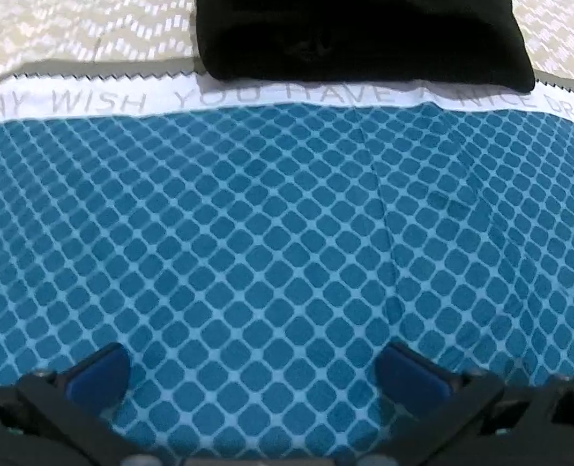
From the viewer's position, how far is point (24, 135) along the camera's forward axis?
19.6 cm

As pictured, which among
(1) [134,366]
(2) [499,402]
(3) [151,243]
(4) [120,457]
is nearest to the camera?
(4) [120,457]

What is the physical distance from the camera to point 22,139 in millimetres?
194

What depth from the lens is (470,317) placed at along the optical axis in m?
0.15

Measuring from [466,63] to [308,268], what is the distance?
169mm

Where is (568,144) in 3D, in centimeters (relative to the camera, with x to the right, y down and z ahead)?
(18.4, -5.9, 20.7)

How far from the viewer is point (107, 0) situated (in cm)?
28.7

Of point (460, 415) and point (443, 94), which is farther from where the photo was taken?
point (443, 94)

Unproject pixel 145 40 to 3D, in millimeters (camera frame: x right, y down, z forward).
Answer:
(-100, -141, 252)

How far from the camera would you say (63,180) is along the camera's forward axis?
0.593 feet

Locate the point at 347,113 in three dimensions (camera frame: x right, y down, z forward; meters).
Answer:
(0.035, -0.068, 0.216)

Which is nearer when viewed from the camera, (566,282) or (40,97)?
(566,282)

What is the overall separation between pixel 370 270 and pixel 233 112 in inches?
4.52

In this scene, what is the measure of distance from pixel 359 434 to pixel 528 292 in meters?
0.10

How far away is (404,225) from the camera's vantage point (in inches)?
6.83

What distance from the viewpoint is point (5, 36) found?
25.9 centimetres

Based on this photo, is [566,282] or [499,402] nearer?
[499,402]

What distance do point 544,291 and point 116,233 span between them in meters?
0.20

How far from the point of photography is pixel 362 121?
212 millimetres

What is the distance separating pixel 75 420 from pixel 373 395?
0.10 metres

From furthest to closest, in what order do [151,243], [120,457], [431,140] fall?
[431,140], [151,243], [120,457]

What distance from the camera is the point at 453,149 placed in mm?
198

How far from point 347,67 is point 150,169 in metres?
0.13
